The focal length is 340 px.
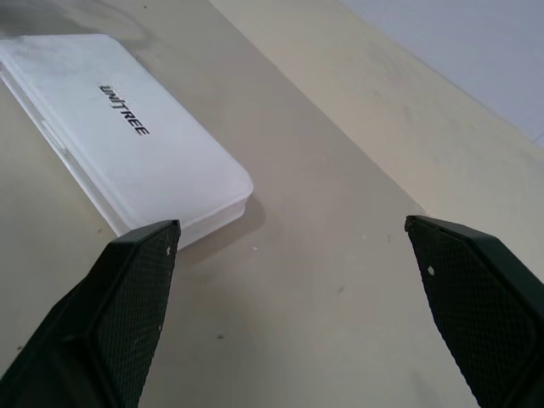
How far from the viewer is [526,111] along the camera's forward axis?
1.418 feet

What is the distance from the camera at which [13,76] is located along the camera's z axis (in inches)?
7.90

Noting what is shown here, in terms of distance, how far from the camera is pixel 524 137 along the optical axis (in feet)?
1.478

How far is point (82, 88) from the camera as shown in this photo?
205 millimetres

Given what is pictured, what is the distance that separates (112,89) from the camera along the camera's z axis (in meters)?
0.213

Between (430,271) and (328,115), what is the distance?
265 millimetres

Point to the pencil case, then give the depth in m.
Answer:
(127, 141), 0.189 m

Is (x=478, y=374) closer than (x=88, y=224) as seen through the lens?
Yes

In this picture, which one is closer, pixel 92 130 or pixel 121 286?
pixel 121 286

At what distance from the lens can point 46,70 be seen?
0.206 metres

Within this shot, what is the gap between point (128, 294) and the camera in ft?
0.217

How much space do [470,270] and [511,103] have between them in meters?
0.487

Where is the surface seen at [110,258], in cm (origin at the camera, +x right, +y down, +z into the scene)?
(-3.3, 1.1, 6.9)

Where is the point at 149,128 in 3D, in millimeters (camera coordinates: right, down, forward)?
(-71, -45, 201)

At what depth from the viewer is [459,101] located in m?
0.471

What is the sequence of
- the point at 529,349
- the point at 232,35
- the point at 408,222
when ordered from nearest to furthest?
the point at 529,349, the point at 408,222, the point at 232,35

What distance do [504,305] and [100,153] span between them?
183mm

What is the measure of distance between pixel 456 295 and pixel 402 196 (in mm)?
230
